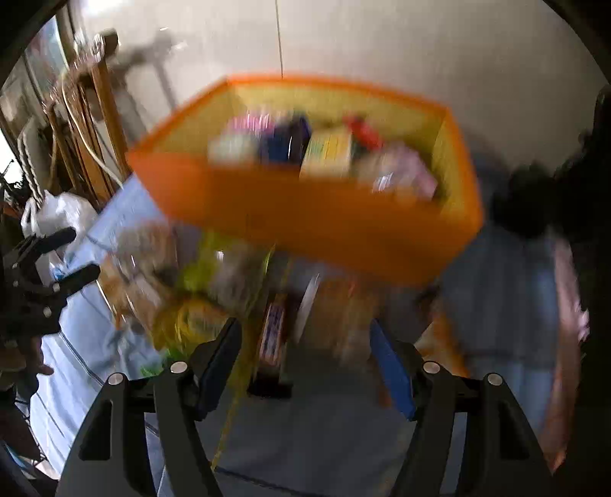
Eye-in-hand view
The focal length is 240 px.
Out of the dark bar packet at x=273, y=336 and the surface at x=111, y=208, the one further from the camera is the surface at x=111, y=208.
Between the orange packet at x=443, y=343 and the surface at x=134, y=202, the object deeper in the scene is the surface at x=134, y=202.
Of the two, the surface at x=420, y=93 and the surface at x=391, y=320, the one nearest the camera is the surface at x=391, y=320.
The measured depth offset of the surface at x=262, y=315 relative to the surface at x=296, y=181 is 5.7 cm.
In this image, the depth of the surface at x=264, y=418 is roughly 17.1 cm.
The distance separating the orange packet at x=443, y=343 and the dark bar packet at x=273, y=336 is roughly 13.6 cm.
